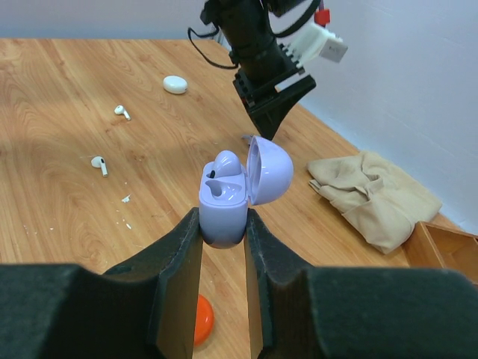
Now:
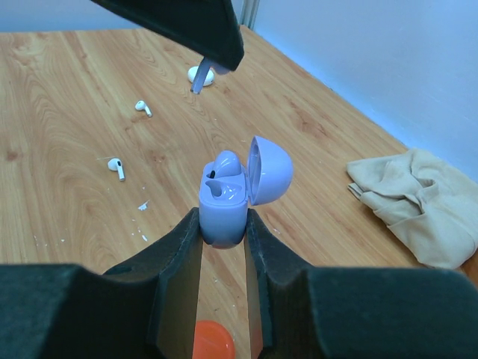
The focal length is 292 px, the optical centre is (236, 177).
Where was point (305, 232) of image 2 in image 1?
[272, 220]
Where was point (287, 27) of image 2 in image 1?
hidden
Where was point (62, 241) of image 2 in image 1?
[51, 229]
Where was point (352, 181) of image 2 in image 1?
[312, 177]
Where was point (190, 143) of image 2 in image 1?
[167, 145]
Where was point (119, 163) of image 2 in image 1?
[102, 160]
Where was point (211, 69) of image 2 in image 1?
[185, 79]
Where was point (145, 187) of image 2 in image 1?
[127, 182]
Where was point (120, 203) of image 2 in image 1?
[104, 196]
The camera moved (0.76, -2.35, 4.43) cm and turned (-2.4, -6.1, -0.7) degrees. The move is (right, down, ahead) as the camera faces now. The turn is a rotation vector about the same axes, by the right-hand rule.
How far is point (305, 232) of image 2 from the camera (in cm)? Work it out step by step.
In image 1: (272, 220)
Lens distortion: small
Corrected for the turn = (272, 220) rotated by (2.4, 6.1, 0.7) degrees = (303, 209)
Parallax in y = 209 − 232 = -23 px
Pixels from centre = 209 − 177 = 32 px
Depth = (focal length × move down − pixels from centre × move ahead) / parallax = (292 × (-2.35) − 32 × 4.43) / (-23) = (-686.2 − 141.76) / (-23) = -827.96 / (-23) = 36.0 cm
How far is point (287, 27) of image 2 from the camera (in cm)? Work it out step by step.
In image 1: hidden, so can't triangulate
Depth ≈ 72.9 cm
